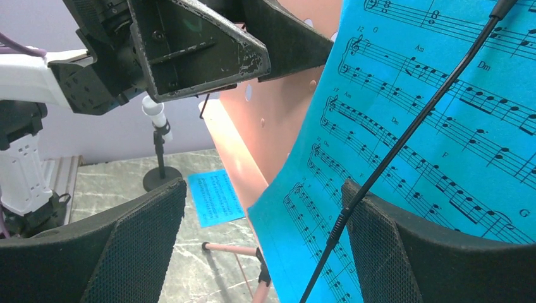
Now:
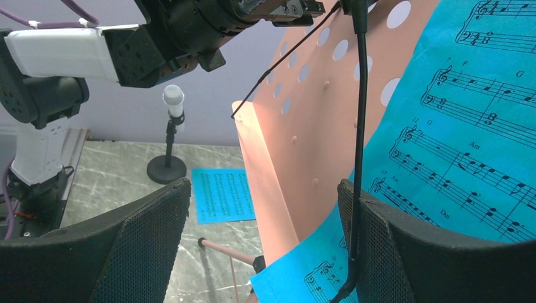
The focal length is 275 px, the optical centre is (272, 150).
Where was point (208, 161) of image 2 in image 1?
[203, 165]
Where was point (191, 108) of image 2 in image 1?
[176, 116]
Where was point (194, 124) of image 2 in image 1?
[181, 132]
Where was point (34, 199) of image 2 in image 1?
[33, 231]
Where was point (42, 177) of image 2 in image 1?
[32, 205]
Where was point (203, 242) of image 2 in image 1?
[208, 245]
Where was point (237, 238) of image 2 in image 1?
[242, 235]
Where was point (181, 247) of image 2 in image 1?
[187, 252]
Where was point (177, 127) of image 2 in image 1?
[164, 137]
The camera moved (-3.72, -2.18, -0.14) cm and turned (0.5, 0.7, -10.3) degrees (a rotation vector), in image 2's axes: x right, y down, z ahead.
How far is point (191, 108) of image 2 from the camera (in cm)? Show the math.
In image 1: (176, 116)
Lens distortion: small
With the camera's turn undone = (176, 116) rotated by (-0.5, -0.7, 10.3) degrees = (180, 101)
Parallax in x = 180 - 191 = -11 px
Pixels from centre = 180 - 272 = -92 px
Depth = (focal length * move right - pixels from centre * move ahead) / parallax = (275 * (-3.72) - (-92) * (-0.14)) / (-11) = (-1023 - 12.88) / (-11) = -1035.88 / (-11) = 94.2 cm
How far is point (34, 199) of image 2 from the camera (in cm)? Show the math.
In image 1: (33, 231)
Lens distortion: small
With the camera's turn undone = (33, 231) rotated by (-0.5, -0.7, 10.3) degrees = (16, 190)
Parallax in x = 16 - 34 = -18 px
Pixels from centre = 16 - 272 = -256 px
Depth = (focal length * move right - pixels from centre * move ahead) / parallax = (275 * (-3.72) - (-256) * (-0.14)) / (-18) = (-1023 - 35.84) / (-18) = -1058.84 / (-18) = 58.8 cm
